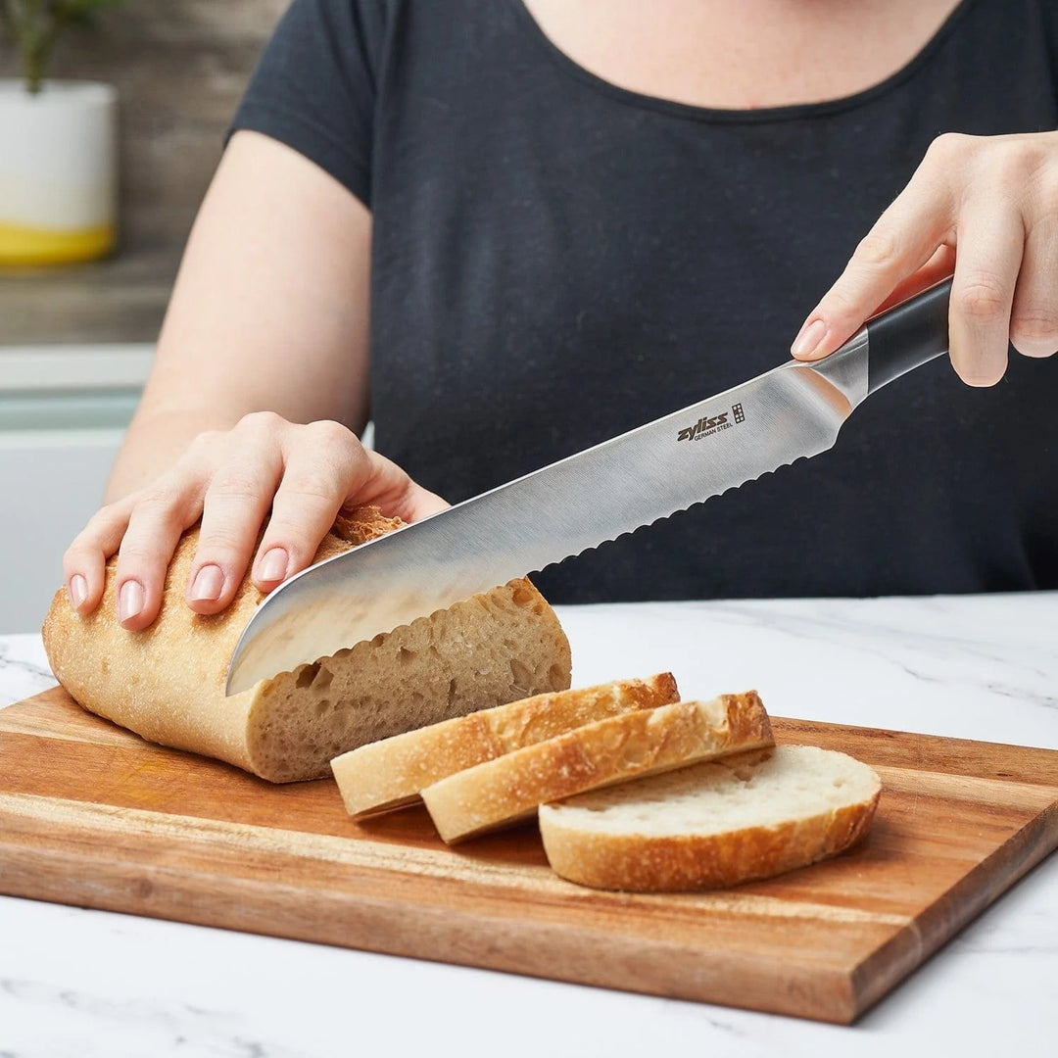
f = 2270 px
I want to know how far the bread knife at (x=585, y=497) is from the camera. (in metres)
roughly 0.651 m
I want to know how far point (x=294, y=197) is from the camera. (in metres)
roughly 0.872 m
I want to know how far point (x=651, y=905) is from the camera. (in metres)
roughly 0.549 m
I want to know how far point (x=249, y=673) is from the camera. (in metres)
roughly 0.622 m
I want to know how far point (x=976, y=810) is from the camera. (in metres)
roughly 0.602 m
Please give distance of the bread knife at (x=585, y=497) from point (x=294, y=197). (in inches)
roughly 10.7 in
